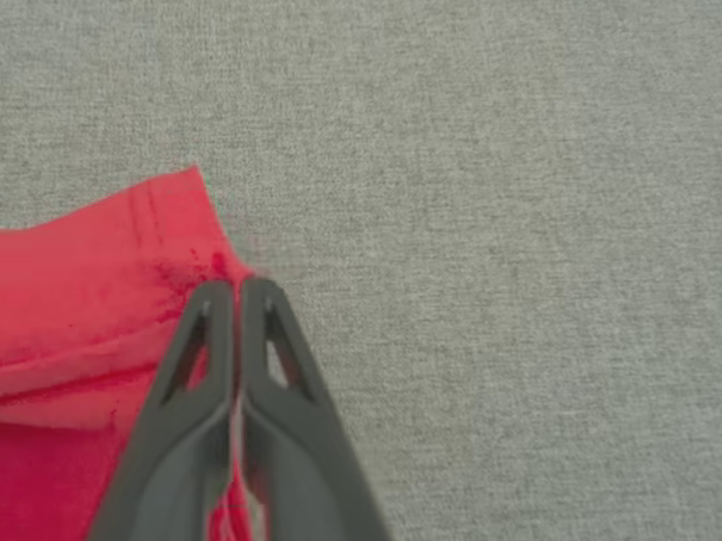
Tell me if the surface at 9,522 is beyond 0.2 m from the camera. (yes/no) no
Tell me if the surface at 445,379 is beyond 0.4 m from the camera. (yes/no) no
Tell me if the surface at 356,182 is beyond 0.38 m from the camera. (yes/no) no
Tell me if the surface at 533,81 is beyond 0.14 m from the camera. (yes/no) yes
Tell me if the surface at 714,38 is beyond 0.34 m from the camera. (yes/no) no
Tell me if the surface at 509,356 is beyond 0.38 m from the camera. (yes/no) no
